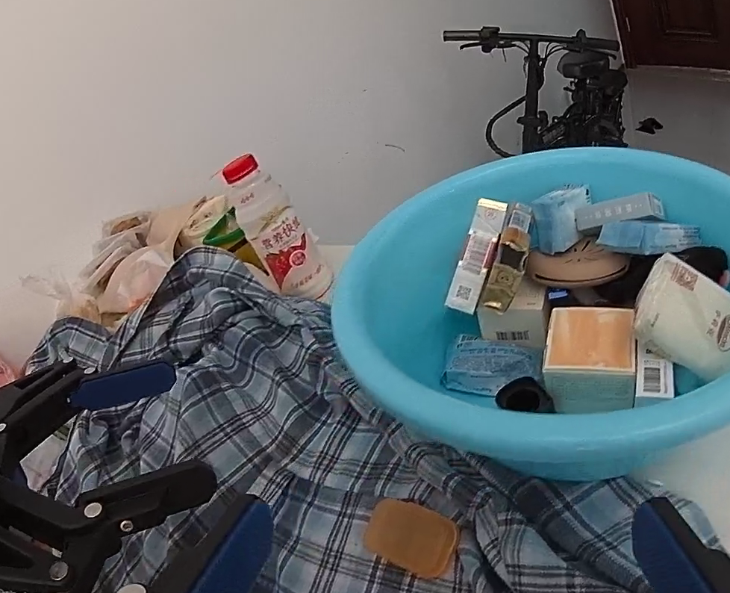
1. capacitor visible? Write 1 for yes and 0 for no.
0
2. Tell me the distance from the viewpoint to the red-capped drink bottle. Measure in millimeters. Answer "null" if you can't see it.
Around 511 millimeters.
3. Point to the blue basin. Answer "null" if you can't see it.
(600, 444)
